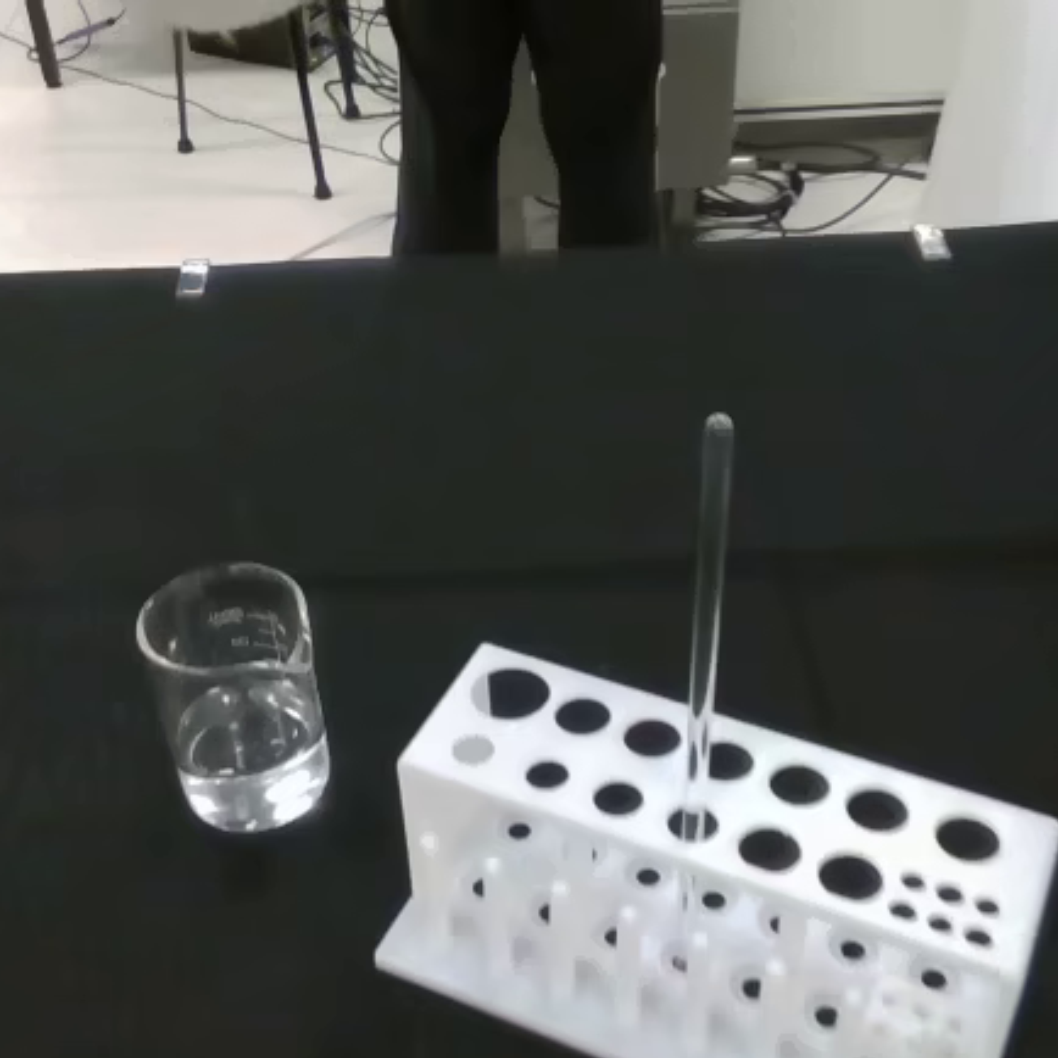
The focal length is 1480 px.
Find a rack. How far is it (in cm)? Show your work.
Position in the image: (674, 995)
Endpoints: (404, 821), (1015, 1008)
Size in the image = sqrt((1015 - 404)**2 + (1008 - 821)**2) = 639 px
Real size ~ 22.8 cm
Depth = focal length * real size / size in the image = 1480 * 22.8 / 639 = 52.8 cm
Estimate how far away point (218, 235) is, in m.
2.597
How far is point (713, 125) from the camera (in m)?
2.475
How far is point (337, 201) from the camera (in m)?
2.686
